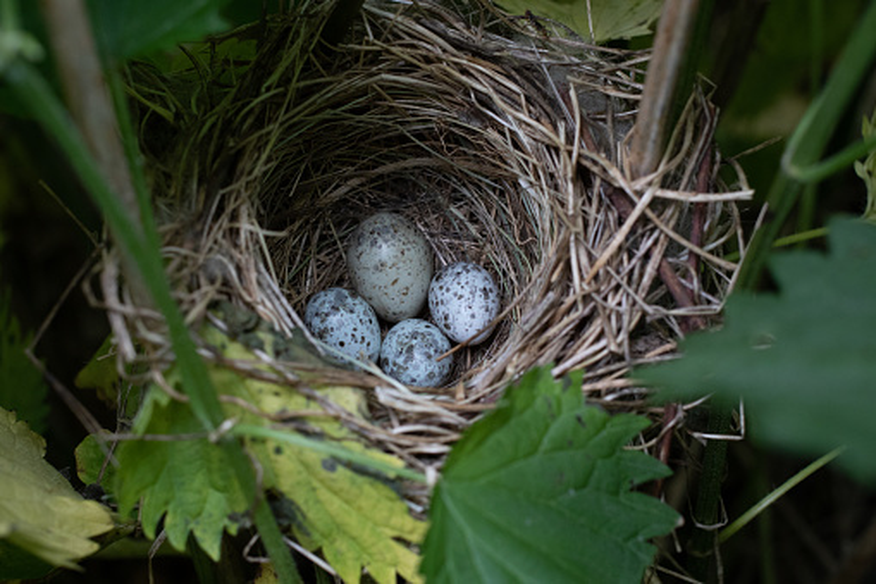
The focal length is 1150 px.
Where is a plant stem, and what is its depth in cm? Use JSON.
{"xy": [777, 495], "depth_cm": 20.5}
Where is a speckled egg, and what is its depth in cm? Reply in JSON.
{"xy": [391, 266], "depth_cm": 25.6}
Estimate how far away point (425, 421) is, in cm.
19.9
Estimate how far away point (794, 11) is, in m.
0.261
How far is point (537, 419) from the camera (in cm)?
18.2
